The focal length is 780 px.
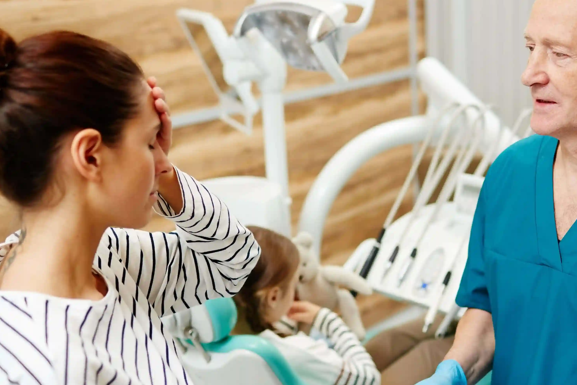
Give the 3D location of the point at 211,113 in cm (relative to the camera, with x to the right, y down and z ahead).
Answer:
(-26, -27, 277)

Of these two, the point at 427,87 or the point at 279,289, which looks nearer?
the point at 279,289

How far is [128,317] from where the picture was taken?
101 centimetres

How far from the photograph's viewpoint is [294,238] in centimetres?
220

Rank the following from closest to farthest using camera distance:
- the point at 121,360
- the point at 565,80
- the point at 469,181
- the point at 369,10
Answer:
1. the point at 121,360
2. the point at 565,80
3. the point at 369,10
4. the point at 469,181

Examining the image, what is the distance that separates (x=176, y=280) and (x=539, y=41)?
667 mm

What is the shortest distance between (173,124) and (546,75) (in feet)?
5.67

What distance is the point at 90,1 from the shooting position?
240 cm

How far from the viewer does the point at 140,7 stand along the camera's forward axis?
8.30ft

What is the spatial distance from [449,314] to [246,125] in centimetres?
94

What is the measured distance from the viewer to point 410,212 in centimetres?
272

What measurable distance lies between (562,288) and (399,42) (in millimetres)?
2524

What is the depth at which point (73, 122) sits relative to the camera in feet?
3.03

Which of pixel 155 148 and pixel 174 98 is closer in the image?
pixel 155 148

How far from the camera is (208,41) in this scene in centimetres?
209

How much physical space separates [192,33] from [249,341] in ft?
3.10

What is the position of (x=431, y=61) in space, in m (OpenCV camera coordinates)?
(0.49, -0.45, 2.67)

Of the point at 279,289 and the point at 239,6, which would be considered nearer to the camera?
the point at 279,289

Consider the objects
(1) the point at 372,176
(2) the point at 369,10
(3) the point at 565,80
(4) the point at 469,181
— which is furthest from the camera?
(1) the point at 372,176

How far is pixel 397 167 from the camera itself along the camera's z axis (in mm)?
3720

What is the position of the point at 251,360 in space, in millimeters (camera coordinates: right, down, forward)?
(-72, 327, 1531)

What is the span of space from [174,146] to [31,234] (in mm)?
1705

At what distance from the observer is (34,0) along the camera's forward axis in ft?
7.46
